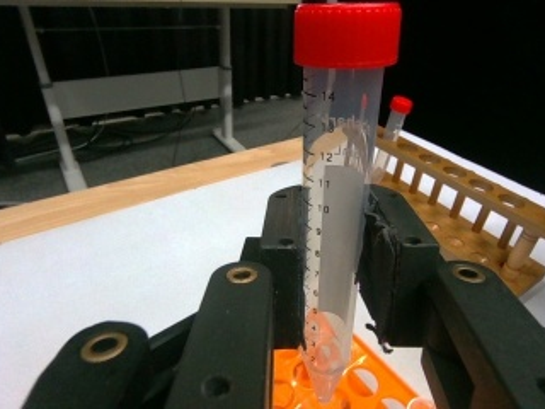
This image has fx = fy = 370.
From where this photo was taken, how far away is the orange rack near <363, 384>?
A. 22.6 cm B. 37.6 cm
A
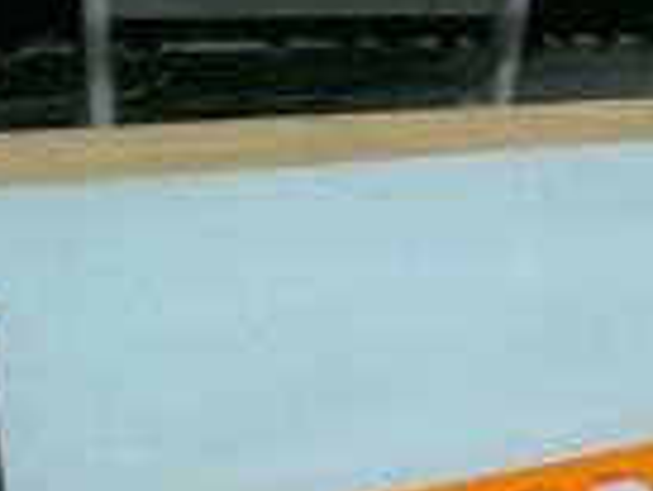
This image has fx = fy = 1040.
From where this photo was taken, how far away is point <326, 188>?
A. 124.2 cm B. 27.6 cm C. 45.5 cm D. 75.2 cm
C
